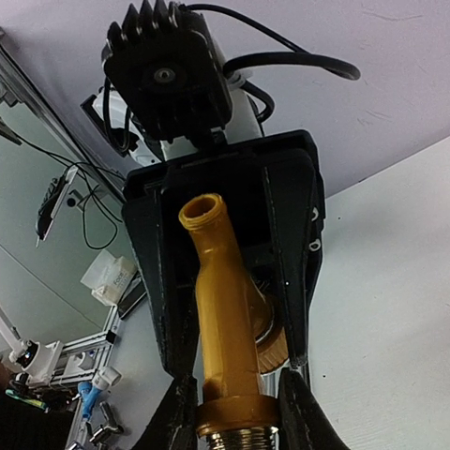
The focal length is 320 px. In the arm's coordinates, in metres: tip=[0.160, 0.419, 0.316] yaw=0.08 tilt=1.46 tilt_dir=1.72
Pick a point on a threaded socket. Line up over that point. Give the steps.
Threaded socket: pixel (258, 438)
Where the gripper would land: (243, 387)
Gap right in the picture ≈ 0.006 m
Gap up in the picture ≈ -0.020 m
Picture right, in the arm's axes = (cos(yaw), sin(yaw)) = (cos(0.08), sin(0.08)) = (0.997, 0.080)
Picture up, in the arm's axes = (-sin(yaw), cos(yaw)) = (-0.080, 0.997)
Move = gap right · picture right + gap up · picture up = 0.006 · (0.997, 0.080) + (-0.020) · (-0.080, 0.997) = (0.008, -0.019) m
Goal = tip + move = (0.160, 0.419) + (0.008, -0.019) = (0.168, 0.400) m
Length of the move = √(0.008² + (-0.019)²) = 0.021 m
Lined up to begin with (within 0.02 m)? 0.021 ≥ 0.02, so no
